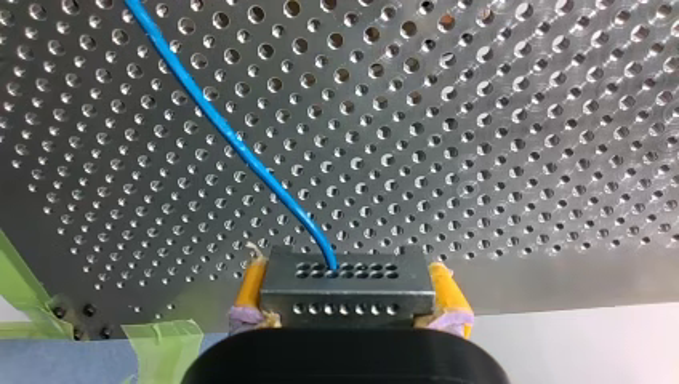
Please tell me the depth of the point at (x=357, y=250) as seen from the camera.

36.1 cm

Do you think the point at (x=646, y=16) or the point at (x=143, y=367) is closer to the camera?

The point at (x=646, y=16)

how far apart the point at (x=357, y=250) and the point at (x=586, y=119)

17.4 cm

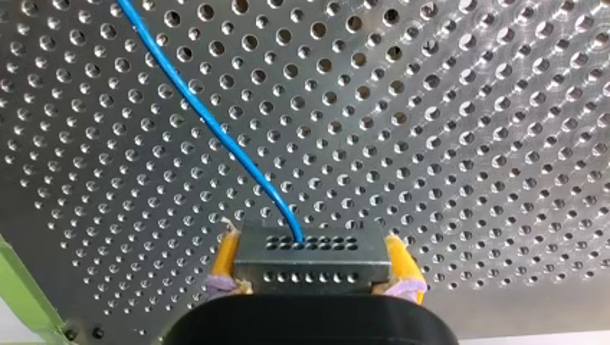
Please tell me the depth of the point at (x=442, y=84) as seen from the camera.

25.5 cm

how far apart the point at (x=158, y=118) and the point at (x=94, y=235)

12.5 cm

